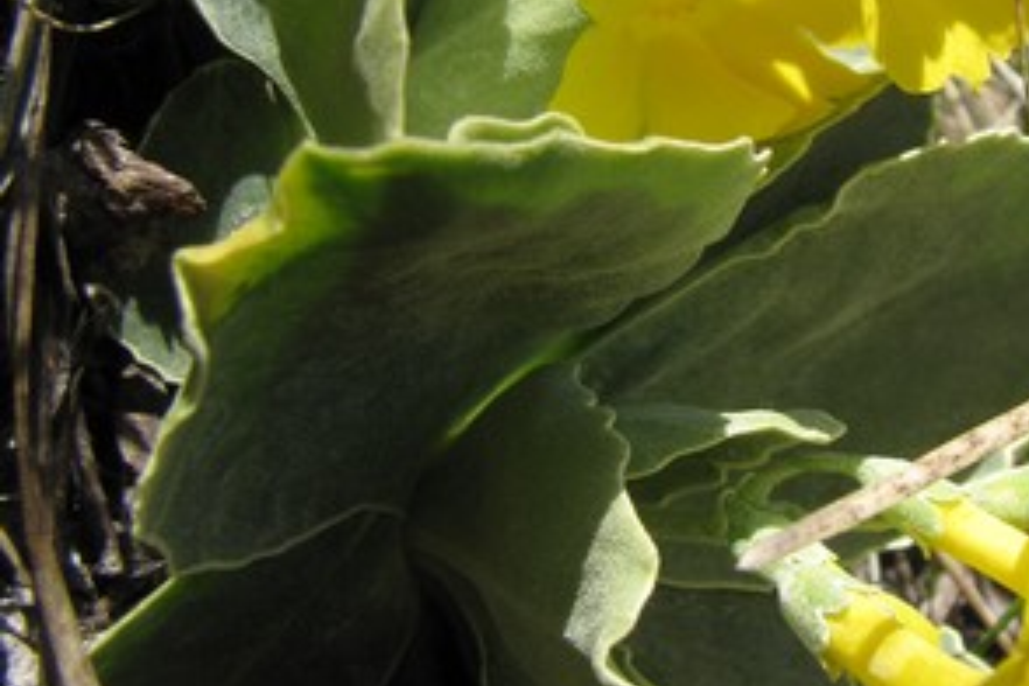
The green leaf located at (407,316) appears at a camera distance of 19 cm.
